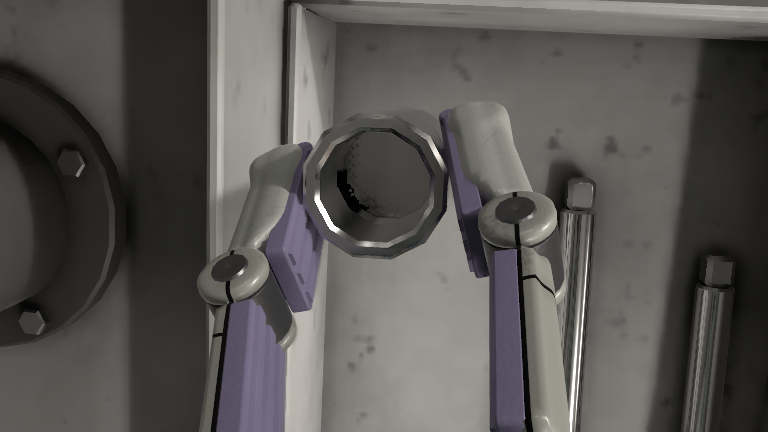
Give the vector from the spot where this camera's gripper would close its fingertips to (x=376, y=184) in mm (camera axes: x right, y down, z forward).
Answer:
(-1, -4, 18)

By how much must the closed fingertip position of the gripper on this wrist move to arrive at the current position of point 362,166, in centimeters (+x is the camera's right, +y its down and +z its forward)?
(-0.4, -0.8, 1.8)

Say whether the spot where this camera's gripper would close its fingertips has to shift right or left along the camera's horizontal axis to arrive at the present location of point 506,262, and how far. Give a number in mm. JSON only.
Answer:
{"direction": "right", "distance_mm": 18}

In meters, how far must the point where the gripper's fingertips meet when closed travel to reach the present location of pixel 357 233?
0.008

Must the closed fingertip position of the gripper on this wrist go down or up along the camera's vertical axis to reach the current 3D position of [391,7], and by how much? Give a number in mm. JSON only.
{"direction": "up", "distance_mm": 71}

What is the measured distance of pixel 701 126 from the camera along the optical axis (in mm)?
299

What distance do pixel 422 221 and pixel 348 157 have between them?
3.3cm

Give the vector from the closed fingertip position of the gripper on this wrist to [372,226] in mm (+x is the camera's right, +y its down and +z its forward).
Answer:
(-2, 5, 9)

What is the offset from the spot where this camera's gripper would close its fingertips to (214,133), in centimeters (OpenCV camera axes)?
(-4.8, -2.0, 6.2)

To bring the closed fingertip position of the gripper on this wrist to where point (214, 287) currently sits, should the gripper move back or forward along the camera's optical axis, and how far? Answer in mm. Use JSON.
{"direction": "back", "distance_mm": 23}

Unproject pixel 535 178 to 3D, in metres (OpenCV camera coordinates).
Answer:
(0.070, -0.017, 0.312)

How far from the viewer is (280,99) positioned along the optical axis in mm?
250

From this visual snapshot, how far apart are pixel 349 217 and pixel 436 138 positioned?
0.02m

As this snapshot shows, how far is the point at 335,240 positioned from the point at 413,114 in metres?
0.04

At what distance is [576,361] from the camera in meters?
0.31

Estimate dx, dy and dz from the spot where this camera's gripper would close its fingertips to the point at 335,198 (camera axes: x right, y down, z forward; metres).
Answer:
(-0.009, 0.000, 0.006)

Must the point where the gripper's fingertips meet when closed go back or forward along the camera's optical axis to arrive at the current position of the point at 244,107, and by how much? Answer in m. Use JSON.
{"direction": "forward", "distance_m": 0.080}

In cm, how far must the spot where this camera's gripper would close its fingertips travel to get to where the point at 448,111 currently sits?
2.3

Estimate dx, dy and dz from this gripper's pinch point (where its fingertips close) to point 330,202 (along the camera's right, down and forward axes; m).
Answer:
(-0.010, 0.001, 0.001)

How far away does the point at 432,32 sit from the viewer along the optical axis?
0.30m
